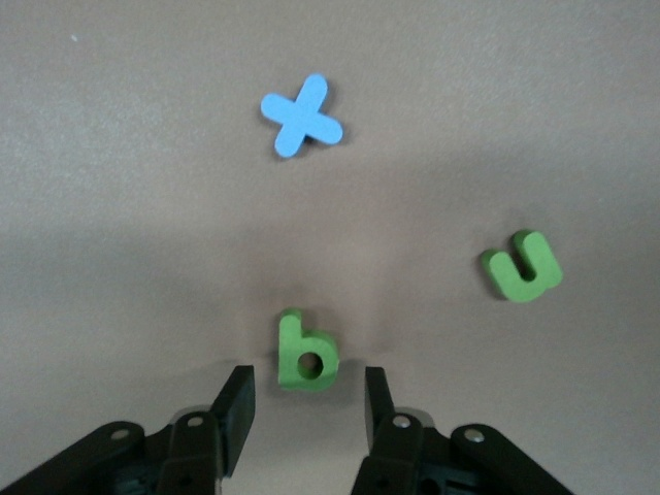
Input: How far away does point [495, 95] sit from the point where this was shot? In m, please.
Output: That's 0.14 m.
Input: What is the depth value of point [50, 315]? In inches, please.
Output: Maybe 6 in.
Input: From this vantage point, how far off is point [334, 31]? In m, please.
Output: Point [334, 31] sits about 0.14 m away.
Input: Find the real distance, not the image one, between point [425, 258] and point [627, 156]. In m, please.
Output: Roughly 0.08 m in a straight line.
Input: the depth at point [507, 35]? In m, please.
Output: Close to 0.14 m.
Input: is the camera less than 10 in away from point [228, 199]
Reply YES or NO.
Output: YES.
